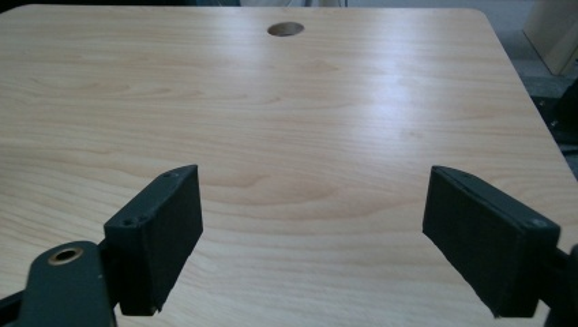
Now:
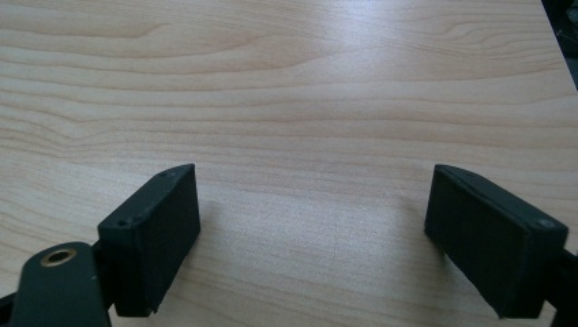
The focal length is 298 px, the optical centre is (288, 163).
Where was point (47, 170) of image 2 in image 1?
[191, 298]
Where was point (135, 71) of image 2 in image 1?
[248, 216]
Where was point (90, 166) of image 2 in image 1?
[221, 296]
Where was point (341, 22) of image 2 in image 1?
[399, 176]
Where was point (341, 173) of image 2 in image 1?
[415, 313]
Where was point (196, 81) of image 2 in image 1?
[294, 225]
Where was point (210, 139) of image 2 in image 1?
[309, 277]
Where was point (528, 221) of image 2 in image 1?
on the gripper
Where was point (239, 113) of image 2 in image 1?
[328, 255]
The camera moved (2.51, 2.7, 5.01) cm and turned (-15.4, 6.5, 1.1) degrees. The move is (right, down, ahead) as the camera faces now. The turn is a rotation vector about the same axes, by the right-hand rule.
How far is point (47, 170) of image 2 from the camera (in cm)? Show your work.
In image 1: (191, 298)
Lens distortion: small
Without the rotation = (191, 298) rotated by (15.4, -6.5, -1.1) degrees = (163, 216)
Parallax in x = 163 - 47 = 116 px
Pixels from centre = 163 - 288 = -125 px
Depth = (focal length * move right - pixels from centre * move ahead) / parallax = (298 * 2.51 - (-125) * 5.01) / 116 = (747.98 - (-626.25)) / 116 = 1374.23 / 116 = 11.8 cm
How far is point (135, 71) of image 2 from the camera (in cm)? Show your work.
In image 1: (248, 216)
Lens distortion: small
Without the rotation = (248, 216) rotated by (15.4, -6.5, -1.1) degrees = (214, 137)
Parallax in x = 214 - 135 = 79 px
Pixels from centre = 214 - 288 = -74 px
Depth = (focal length * move right - pixels from centre * move ahead) / parallax = (298 * 2.51 - (-74) * 5.01) / 79 = (747.98 - (-370.74)) / 79 = 1118.72 / 79 = 14.2 cm
